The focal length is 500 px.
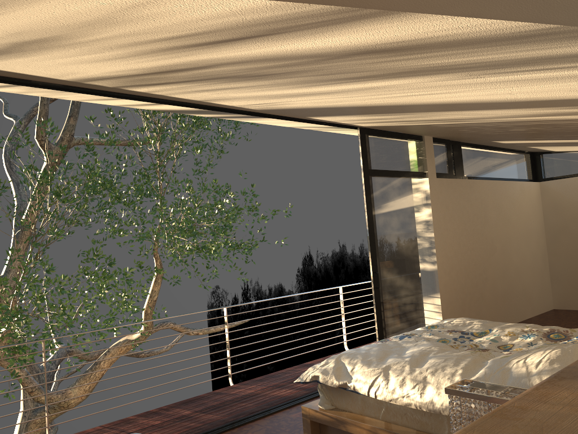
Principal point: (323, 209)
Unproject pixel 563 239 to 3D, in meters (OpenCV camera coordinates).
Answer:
(3.64, 0.46, 7.59)

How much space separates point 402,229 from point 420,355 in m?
2.45

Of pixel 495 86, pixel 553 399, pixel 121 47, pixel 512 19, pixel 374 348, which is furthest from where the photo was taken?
pixel 374 348

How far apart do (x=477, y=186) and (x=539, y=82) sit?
3877 mm

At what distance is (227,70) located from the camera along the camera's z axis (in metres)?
2.67

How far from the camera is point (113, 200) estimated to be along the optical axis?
7397mm

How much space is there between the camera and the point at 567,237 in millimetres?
7537

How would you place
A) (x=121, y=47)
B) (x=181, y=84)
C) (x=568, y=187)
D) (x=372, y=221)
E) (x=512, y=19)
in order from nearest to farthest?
(x=512, y=19) → (x=121, y=47) → (x=181, y=84) → (x=372, y=221) → (x=568, y=187)

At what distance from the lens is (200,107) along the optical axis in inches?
155

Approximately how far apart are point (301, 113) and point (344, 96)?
0.96 meters

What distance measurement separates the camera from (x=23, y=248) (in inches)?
433

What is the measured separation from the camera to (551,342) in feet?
10.4

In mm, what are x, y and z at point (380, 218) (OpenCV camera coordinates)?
(591, 98, 5193)

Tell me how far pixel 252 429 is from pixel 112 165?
4.95 meters

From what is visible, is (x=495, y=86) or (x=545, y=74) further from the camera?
(x=495, y=86)

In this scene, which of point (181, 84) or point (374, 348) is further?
point (374, 348)

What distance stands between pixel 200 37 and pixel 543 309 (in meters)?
6.96

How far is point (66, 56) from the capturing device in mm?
2448

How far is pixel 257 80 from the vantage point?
2903 millimetres

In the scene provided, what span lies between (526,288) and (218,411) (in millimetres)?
4854

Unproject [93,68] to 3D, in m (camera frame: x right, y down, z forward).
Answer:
(-1.24, -0.76, 2.70)

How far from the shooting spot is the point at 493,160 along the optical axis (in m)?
7.08
